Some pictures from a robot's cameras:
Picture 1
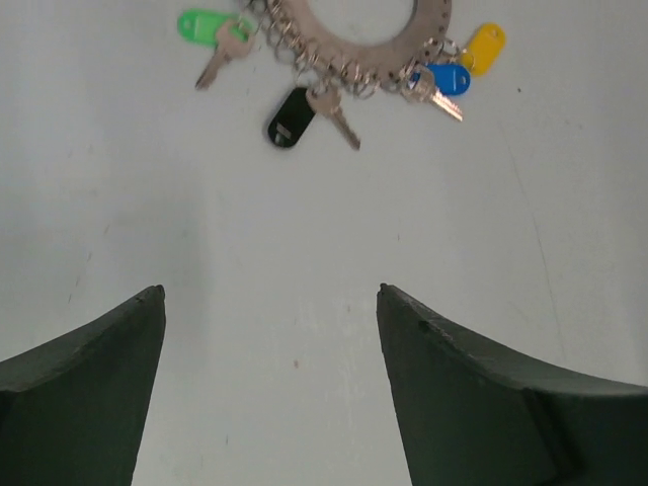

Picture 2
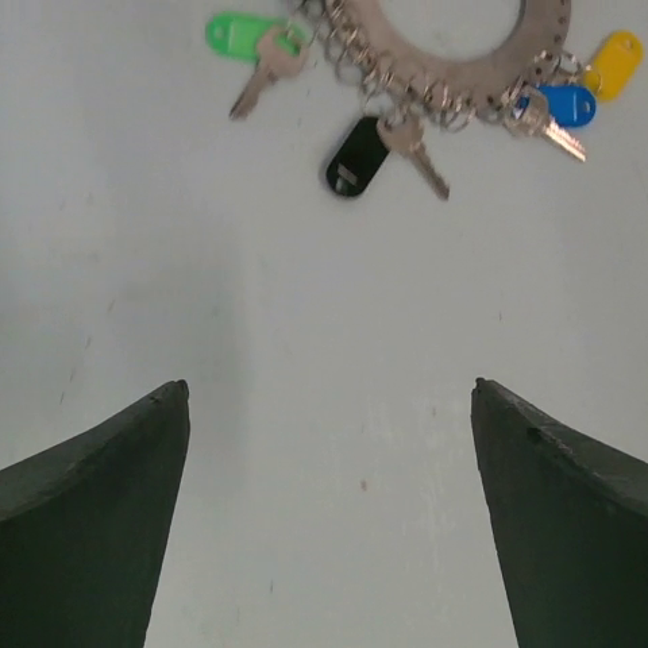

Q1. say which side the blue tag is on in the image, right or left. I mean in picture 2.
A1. right

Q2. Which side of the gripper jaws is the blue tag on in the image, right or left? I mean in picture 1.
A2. right

